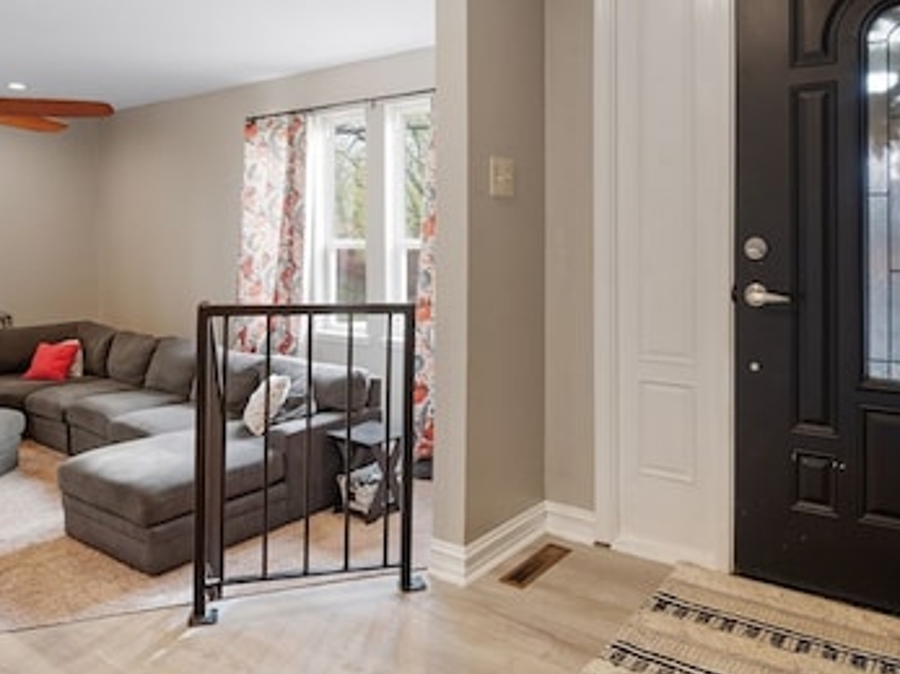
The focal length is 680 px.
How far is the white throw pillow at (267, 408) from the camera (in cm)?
411.3
